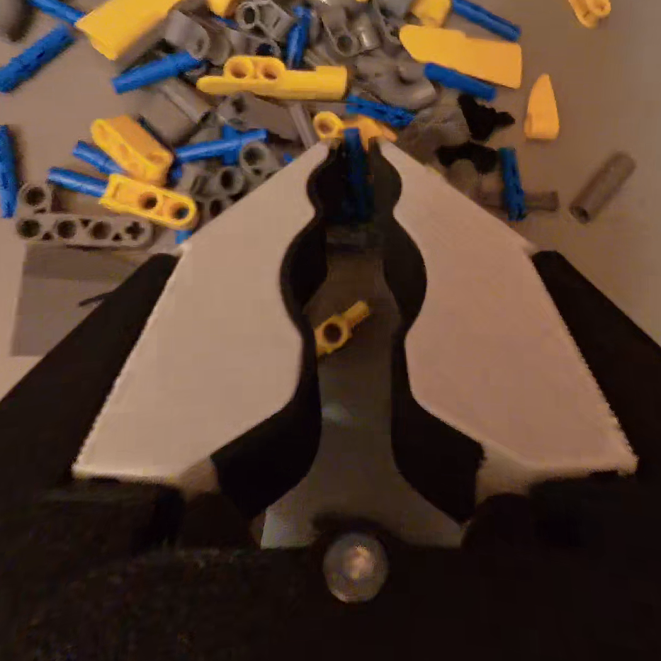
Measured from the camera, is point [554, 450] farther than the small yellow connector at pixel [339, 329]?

Nope.

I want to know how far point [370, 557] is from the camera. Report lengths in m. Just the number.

0.061

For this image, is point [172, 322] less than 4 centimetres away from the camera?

Nope.

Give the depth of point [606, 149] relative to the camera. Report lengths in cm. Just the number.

16.7

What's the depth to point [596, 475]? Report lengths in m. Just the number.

0.068

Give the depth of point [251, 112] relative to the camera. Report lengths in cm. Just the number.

14.2

